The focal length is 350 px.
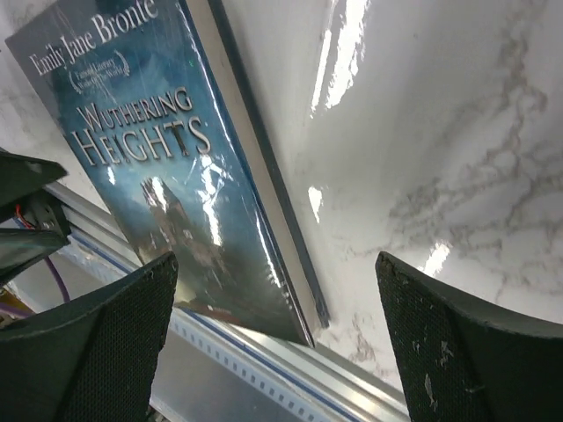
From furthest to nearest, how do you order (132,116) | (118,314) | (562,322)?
(132,116)
(562,322)
(118,314)

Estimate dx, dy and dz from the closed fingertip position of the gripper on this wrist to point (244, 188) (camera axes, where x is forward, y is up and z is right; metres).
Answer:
(0.013, 0.032, -0.015)

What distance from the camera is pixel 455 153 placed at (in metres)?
0.125

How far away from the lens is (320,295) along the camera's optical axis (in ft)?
0.698

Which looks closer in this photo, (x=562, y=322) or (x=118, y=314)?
(x=118, y=314)

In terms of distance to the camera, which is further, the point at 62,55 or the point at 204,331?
the point at 204,331

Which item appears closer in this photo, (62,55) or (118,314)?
(118,314)

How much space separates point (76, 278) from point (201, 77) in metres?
0.437

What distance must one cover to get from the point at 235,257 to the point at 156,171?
0.065 m

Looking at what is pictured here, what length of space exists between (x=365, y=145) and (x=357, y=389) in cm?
19.5

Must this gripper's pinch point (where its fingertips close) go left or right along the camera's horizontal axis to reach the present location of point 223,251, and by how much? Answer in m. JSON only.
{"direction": "left", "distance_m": 0.031}

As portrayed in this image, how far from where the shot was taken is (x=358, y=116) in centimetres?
13.7

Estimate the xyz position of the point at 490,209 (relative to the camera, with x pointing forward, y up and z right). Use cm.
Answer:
(13.0, 0.1, 8.0)

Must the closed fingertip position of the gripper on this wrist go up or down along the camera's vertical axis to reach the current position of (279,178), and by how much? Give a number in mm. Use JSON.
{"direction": "up", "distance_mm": 38}

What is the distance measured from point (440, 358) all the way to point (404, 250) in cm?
7.7

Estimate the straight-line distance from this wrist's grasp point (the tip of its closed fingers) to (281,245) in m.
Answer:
0.034

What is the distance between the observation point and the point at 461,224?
139 millimetres

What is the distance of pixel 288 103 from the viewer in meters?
0.150

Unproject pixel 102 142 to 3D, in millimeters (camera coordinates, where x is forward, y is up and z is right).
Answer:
(203, 41, -105)

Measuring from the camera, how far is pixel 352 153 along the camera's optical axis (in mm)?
147

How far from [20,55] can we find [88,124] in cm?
5.6

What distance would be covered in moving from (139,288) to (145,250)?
155 millimetres

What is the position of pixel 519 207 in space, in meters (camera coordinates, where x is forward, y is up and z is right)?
(0.124, 0.002, 0.087)

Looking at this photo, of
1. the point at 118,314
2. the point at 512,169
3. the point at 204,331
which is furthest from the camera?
the point at 204,331

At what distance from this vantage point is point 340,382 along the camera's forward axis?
0.259 metres

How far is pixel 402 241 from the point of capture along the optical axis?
159mm

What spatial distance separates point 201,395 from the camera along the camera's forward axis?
47.4 cm
